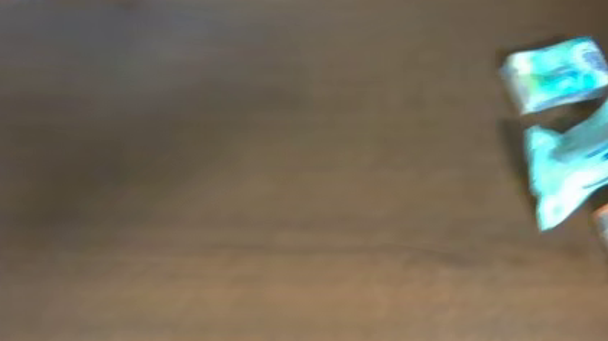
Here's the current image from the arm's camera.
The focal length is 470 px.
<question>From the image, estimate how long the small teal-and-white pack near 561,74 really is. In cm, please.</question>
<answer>8.5cm</answer>
